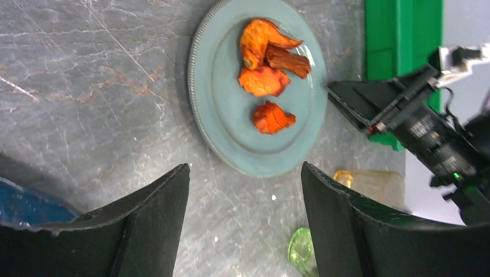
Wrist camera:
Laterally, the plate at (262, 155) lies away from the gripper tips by 2.0 cm to the right.
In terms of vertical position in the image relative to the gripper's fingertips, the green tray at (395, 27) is further up.
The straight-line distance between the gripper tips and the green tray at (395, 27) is 41.9 cm.
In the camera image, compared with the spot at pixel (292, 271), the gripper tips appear higher.
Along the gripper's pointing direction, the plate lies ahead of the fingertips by 10.8 cm.
